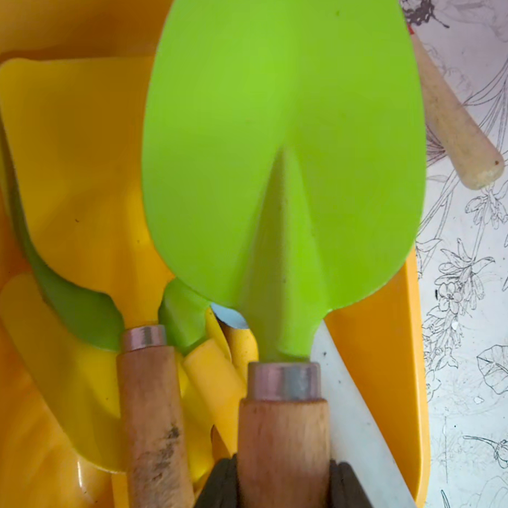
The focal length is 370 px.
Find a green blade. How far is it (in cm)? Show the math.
Location: (286, 130)
Opposite edges: (142, 156), (424, 156)
Span in the image = 424 - 142 = 282 px
True span ≈ 6.5 cm
Distance from the camera = focal length × true span / span in the image = 370 × 6.5 / 282 = 8.5 cm
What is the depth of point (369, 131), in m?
0.085
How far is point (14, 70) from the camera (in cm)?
13.3
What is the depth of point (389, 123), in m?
0.085
